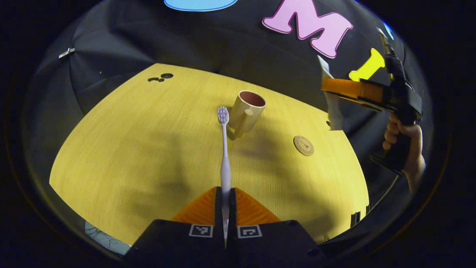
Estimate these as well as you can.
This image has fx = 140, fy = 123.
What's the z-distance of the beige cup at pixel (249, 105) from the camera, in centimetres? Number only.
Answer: 30.6
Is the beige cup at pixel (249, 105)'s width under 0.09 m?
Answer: yes
